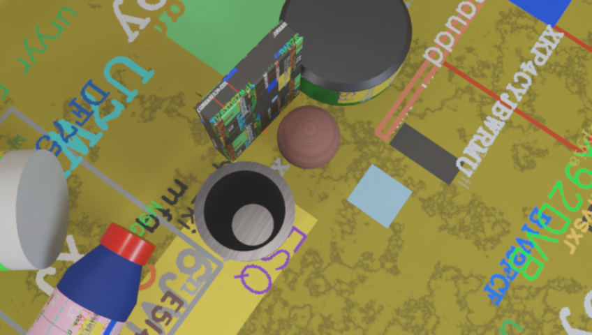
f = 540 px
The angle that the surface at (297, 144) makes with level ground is 36 deg.
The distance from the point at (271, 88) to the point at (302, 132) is 0.033 meters.
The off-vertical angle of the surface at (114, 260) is 66 deg.
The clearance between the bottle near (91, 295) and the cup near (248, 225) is 0.036 meters.
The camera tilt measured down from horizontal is 78 deg.
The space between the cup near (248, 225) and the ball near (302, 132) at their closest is 0.022 meters.
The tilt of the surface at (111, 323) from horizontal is 58 deg.
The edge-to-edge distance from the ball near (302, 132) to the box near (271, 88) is 0.008 meters.
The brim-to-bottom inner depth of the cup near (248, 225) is 0.067 meters.
